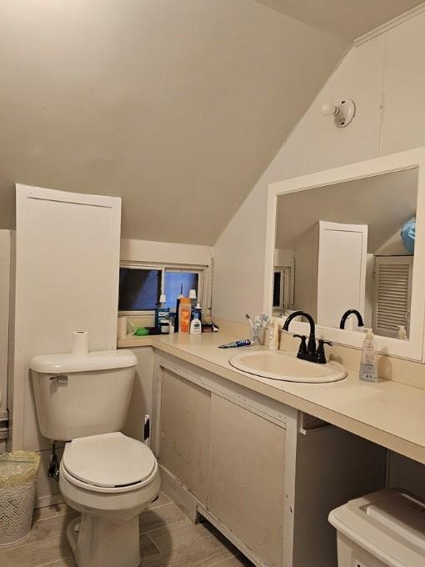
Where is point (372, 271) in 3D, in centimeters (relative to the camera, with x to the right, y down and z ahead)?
(63, -5, 171)

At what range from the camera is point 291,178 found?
2146mm

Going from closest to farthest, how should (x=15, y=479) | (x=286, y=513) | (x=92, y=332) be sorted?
1. (x=286, y=513)
2. (x=15, y=479)
3. (x=92, y=332)

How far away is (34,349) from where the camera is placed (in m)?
2.02

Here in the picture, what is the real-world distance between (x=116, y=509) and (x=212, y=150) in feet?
5.32

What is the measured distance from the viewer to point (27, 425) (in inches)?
79.7

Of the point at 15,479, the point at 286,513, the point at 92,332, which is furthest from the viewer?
the point at 92,332

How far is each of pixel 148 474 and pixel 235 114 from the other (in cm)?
158

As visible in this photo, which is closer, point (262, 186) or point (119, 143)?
point (119, 143)

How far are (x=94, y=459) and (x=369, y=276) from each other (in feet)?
4.27

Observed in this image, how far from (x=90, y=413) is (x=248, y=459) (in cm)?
76

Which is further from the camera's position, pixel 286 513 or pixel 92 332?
pixel 92 332

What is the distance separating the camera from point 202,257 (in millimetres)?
2729

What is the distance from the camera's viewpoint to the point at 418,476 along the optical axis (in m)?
1.54

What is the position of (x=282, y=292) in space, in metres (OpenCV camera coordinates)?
(0.35, 0.04, 2.14)

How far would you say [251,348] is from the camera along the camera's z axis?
2160mm

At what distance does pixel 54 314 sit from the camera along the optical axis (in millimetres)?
2064

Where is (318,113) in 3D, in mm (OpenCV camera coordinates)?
(493, -786, 2010)

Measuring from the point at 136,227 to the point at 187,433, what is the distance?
1.14 m

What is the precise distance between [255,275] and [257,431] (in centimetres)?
96

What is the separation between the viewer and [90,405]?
1940 mm

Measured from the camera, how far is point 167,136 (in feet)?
6.62

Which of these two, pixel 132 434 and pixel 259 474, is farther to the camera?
pixel 132 434
